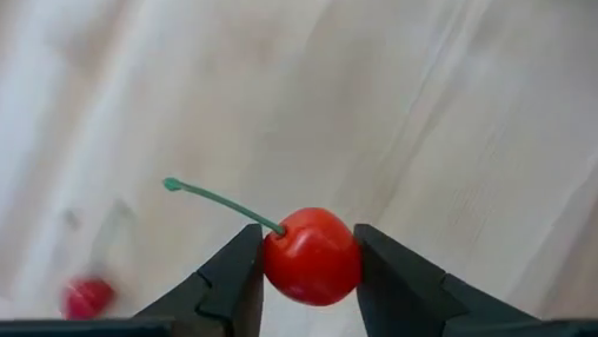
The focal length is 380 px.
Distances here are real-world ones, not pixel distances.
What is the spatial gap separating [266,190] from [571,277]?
13.5 centimetres

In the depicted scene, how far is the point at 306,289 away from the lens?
0.094 m

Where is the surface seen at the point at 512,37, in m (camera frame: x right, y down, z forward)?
(0.087, -0.054, 0.161)

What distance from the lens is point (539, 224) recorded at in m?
0.164

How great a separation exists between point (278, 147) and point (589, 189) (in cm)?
13.1

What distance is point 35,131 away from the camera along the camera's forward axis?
19.2 centimetres

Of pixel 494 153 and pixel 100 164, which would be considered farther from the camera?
pixel 100 164

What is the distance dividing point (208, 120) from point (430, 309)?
0.141 m

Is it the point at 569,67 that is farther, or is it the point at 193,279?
the point at 569,67

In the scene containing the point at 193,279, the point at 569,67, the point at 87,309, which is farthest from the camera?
the point at 87,309

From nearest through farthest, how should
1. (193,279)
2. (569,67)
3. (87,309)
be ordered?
(193,279) < (569,67) < (87,309)

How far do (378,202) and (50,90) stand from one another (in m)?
0.173

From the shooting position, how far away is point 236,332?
62mm

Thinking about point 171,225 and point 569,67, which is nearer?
point 569,67

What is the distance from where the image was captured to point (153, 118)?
0.183m

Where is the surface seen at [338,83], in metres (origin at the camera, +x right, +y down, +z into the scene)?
(0.017, -0.038, 0.171)

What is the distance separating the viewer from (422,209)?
0.556 feet

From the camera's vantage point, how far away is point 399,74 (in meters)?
0.167

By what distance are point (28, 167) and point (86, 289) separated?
0.072 metres

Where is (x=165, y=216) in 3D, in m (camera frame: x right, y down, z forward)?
(-0.067, 0.024, 0.186)

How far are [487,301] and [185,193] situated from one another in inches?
5.80

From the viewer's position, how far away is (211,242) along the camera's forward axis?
183 millimetres

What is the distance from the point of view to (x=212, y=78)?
0.178 metres
